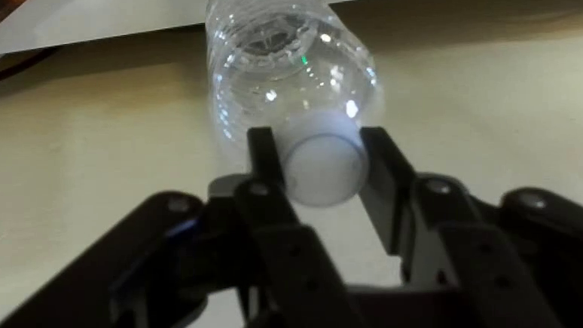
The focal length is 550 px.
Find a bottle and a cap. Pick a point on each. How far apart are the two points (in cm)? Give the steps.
Bottle: at (295, 83), depth ≈ 19.4 cm
Cap: at (322, 152), depth ≈ 15.6 cm
Gap in the image plane ≈ 2.1 cm
Depth gap = 19.4 - 15.6 = 3.8 cm
Straight-line distance = sqrt(gap in the image plane^2 + depth gap^2) = sqrt(2.1^2 + 3.8^2) = 4.3 cm
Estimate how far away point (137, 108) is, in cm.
45.0
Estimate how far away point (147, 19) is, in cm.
44.3
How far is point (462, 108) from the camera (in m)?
0.424
